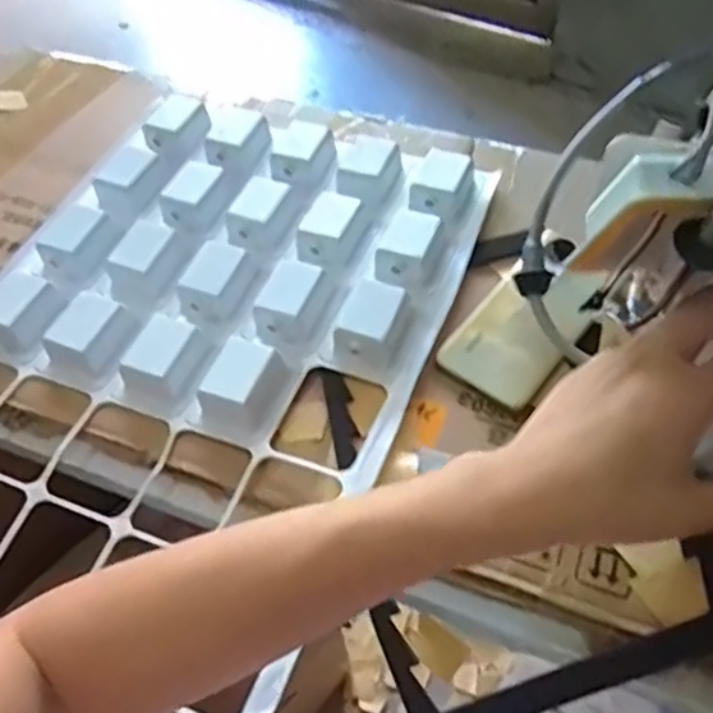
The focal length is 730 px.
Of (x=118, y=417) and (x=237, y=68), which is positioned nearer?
(x=118, y=417)

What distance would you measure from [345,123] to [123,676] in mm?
552

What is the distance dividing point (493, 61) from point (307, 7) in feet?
1.942

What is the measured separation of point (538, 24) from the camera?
159.6 centimetres

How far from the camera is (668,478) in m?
0.305

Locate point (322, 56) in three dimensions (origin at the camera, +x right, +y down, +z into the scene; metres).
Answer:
(-0.086, -0.762, 1.847)

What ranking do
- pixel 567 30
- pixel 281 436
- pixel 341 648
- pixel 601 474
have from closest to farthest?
pixel 601 474, pixel 281 436, pixel 341 648, pixel 567 30

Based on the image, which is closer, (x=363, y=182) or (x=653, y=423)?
(x=653, y=423)

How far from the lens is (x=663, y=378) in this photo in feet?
1.047

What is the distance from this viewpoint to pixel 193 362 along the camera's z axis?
21.24 inches

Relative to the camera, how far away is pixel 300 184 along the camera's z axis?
25.55 inches

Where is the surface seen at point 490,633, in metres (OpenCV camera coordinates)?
(0.083, 0.173, 0.454)

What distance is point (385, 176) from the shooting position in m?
0.641

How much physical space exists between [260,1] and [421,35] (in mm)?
542

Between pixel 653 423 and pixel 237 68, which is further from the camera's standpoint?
pixel 237 68

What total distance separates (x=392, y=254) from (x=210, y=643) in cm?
34.4

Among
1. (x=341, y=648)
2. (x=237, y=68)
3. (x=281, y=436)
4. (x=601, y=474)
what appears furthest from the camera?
(x=237, y=68)

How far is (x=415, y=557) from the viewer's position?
0.311 meters

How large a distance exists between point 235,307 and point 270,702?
0.966 ft

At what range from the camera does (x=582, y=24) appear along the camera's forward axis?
5.194 ft

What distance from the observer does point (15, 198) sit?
0.676 meters

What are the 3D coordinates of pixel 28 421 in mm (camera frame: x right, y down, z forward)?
(-247, 49, 549)

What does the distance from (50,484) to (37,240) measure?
0.226 m
